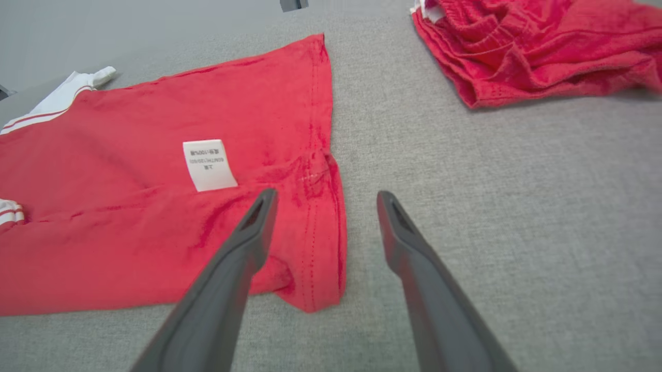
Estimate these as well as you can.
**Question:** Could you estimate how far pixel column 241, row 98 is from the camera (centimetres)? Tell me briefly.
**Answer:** In this image, the depth of pixel column 241, row 98 is roughly 22.3 centimetres.

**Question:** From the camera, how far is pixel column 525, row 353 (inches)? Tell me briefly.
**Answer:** Pixel column 525, row 353 lies at roughly 4.2 inches from the camera.

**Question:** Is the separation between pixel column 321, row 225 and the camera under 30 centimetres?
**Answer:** Yes.

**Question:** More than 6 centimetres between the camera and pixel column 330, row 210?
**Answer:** Yes.

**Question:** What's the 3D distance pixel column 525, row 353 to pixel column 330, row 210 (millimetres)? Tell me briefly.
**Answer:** Pixel column 330, row 210 lies at a distance from pixel column 525, row 353 of about 111 millimetres.

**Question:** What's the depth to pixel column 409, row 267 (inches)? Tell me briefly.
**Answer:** From the lens, pixel column 409, row 267 is about 2.9 inches away.

